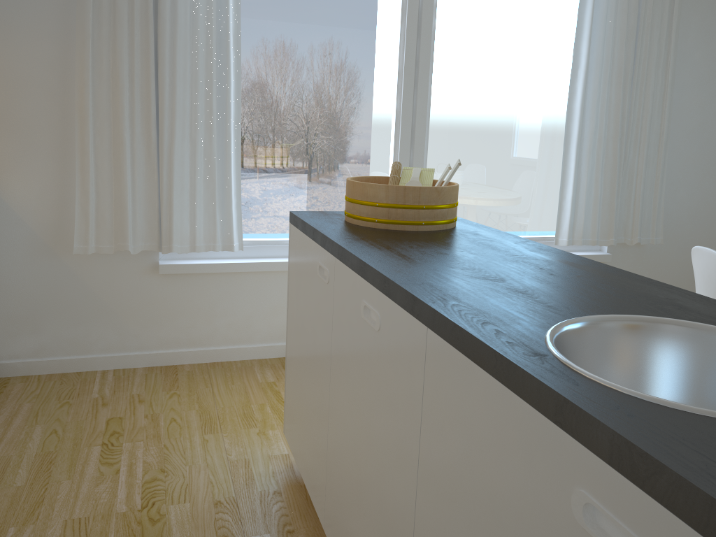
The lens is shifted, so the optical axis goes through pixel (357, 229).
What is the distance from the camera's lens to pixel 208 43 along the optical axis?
9.58 ft

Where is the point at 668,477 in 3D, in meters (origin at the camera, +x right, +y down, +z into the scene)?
(0.29, 0.23, 0.58)

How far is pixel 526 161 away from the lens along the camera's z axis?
3.77 meters

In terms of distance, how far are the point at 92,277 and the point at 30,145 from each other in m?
0.68

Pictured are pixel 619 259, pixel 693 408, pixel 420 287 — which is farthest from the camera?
pixel 619 259

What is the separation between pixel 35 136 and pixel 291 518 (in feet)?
6.69

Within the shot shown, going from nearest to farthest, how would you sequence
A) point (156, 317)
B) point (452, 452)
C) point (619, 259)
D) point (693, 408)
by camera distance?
point (693, 408), point (452, 452), point (156, 317), point (619, 259)

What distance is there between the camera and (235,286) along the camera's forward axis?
3.25 m

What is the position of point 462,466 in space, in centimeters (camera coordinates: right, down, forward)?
(17, 38, 98)

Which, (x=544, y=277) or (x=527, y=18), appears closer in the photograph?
(x=544, y=277)

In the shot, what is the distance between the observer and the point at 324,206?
3.42 meters

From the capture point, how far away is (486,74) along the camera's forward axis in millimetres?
3592

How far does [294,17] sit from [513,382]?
9.03 feet

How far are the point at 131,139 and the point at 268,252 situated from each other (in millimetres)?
910

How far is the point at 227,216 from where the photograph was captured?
10.1 ft

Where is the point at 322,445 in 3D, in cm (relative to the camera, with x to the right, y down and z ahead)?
(-10, 63, 180)

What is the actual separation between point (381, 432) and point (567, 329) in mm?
512

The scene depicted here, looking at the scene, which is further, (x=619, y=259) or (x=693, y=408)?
(x=619, y=259)

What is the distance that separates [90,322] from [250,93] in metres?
1.40

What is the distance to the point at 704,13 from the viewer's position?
153 inches

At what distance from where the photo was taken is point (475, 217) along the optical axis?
3.73 meters

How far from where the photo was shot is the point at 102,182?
9.50 ft
